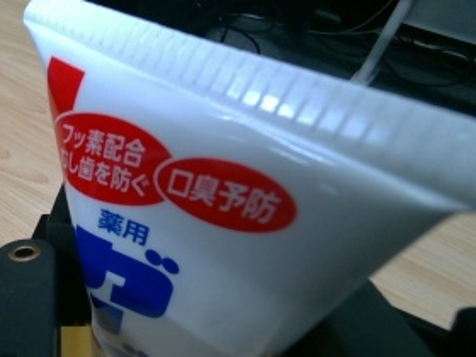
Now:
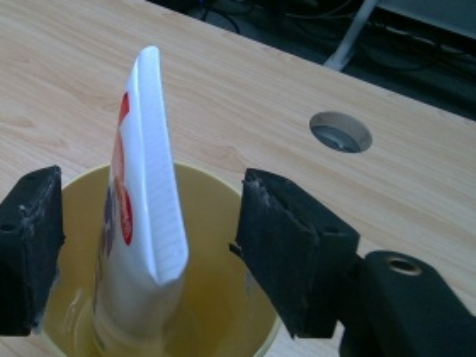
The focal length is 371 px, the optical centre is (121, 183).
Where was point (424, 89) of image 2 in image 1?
[456, 105]
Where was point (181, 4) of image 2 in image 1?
[200, 23]
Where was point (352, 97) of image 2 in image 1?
hidden
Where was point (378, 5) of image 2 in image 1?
[404, 22]
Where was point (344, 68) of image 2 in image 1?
[369, 86]
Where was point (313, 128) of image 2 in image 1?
hidden
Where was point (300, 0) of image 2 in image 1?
[322, 17]
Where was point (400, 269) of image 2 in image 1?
on the gripper
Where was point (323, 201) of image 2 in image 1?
hidden
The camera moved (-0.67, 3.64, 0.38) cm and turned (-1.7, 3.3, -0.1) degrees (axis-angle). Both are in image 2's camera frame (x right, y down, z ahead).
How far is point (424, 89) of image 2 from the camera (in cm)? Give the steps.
Same point in image 1: (456, 105)
Lens distortion: small
Corrected for the turn = (456, 105) rotated by (1.7, -3.3, 0.1) degrees = (421, 98)
Shift in y = 98 - 89 = 9 px, too small to triangulate
Depth by eye ~ 141.2 cm
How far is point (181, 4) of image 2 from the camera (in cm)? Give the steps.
Same point in image 1: (200, 23)
Lens distortion: small
Corrected for the turn = (200, 23) rotated by (1.7, -3.3, 0.1) degrees = (179, 12)
Shift in y = 12 - 4 = 8 px, too small to triangulate
Depth by eye ~ 160.7 cm
